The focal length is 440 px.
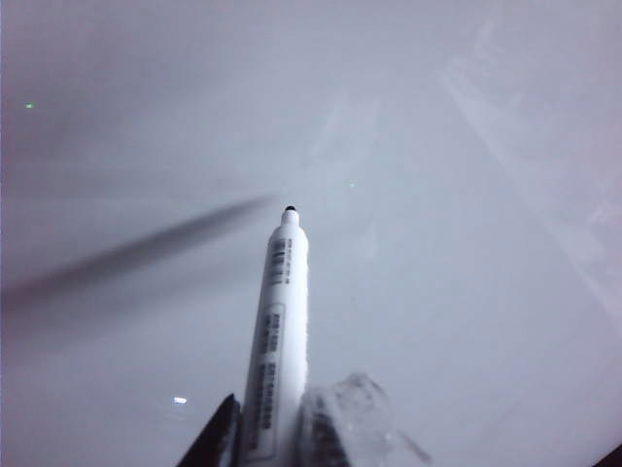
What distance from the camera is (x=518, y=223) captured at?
19.8 cm

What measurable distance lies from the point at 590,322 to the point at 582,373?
4.1 cm

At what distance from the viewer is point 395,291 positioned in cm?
22.3

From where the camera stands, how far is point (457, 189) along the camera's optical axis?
19.2cm

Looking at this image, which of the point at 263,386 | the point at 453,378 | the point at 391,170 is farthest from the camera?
the point at 453,378

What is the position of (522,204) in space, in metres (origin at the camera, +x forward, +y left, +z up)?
(0.193, -0.089, 0.012)

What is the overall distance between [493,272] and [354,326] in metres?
0.076

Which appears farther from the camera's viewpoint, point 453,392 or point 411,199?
point 453,392

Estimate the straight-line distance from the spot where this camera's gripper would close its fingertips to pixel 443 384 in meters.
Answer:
0.195

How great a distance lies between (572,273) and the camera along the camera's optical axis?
212 millimetres

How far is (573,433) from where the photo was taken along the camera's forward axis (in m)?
0.284

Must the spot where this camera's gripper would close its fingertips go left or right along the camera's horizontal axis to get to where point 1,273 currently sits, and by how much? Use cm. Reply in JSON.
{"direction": "left", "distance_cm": 14.7}

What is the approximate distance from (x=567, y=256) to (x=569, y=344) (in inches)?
2.45

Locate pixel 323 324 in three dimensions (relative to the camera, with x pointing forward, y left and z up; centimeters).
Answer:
(23.7, -0.4, -4.9)

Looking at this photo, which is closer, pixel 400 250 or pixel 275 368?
pixel 275 368

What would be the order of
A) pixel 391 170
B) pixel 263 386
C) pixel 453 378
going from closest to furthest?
pixel 263 386 → pixel 391 170 → pixel 453 378

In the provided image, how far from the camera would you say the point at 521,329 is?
0.769 feet

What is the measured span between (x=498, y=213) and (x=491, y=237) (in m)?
0.013

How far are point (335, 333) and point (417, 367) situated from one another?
55mm

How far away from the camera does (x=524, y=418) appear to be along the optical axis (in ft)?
0.912

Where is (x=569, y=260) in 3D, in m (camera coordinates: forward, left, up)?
(0.208, -0.118, -0.013)

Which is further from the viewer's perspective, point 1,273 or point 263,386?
point 1,273

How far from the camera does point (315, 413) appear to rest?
8.5 centimetres

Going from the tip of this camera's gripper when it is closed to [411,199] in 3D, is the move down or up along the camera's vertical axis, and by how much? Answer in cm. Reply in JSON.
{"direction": "up", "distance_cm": 5.1}

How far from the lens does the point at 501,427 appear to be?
0.285m

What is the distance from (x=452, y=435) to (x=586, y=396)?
3.34 inches

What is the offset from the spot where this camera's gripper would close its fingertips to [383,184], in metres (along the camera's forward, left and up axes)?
(0.095, -0.038, 0.058)
